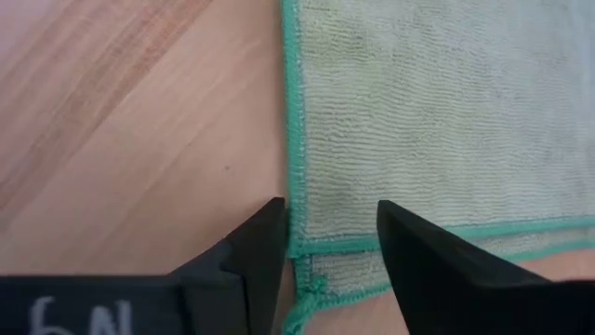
(1) Check which of pixel x=441, y=238 and pixel x=260, y=171 is farther from the camera.
Solution: pixel x=260, y=171
(2) Checking: how far is pixel x=206, y=168 from my camera right now, in cm? Number only.
Solution: 10.1
(3) Distance of pixel x=206, y=208 from camera < 5 cm? Answer yes or no.
Solution: No.
(4) Which is closer to where the photo was taken from, pixel x=25, y=36 or pixel x=278, y=50?
Solution: pixel x=25, y=36
